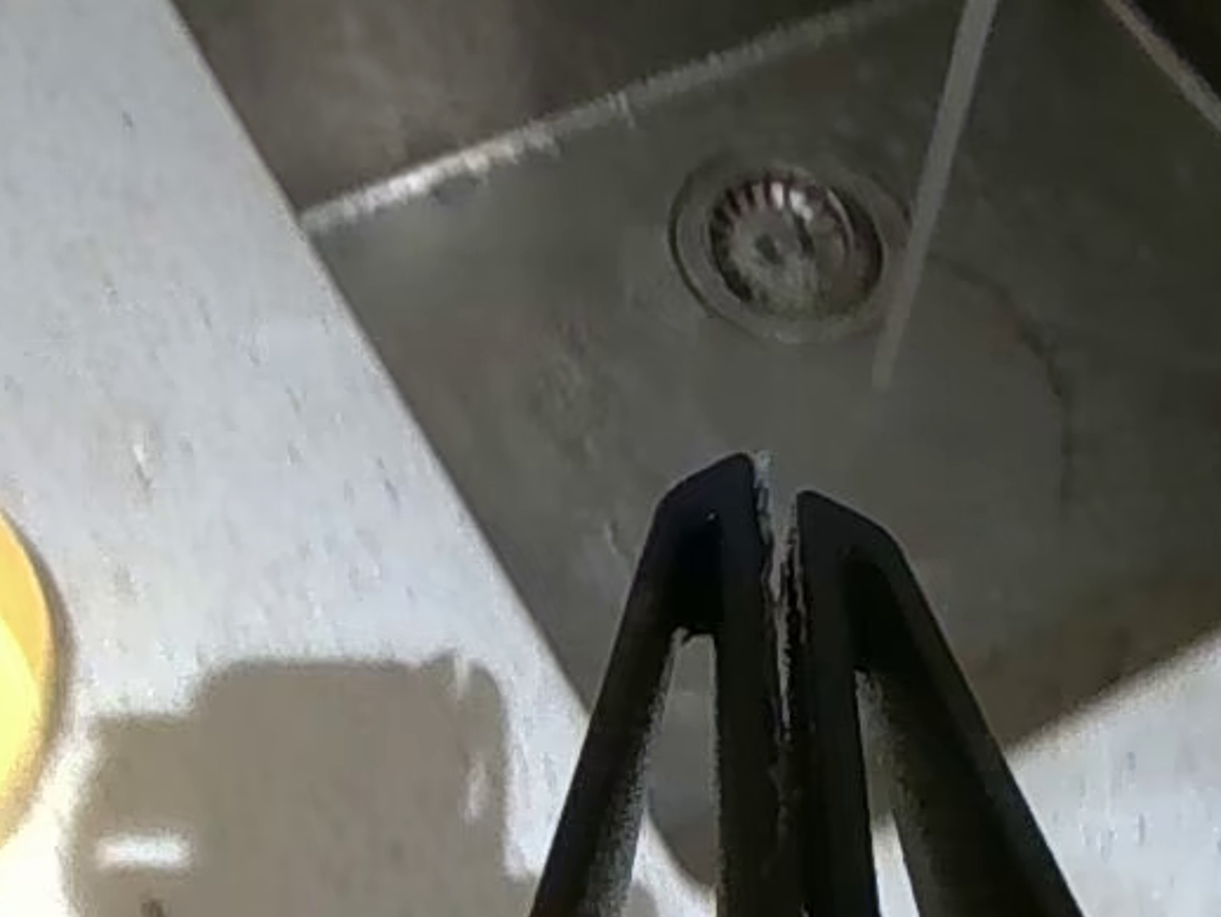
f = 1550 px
(1) Edge to edge, how wide is the drain strainer at (781, 225) (centimeters)? Use a full sentence.
Solution: To grasp the drain strainer at (781, 225), the gripper must open about 10.0cm.
(2) How far from the camera would you say the drain strainer at (781, 225) is (centimeters)? Use a full sentence.
Solution: The camera sees the drain strainer at (781, 225) at a depth of 73.4cm.
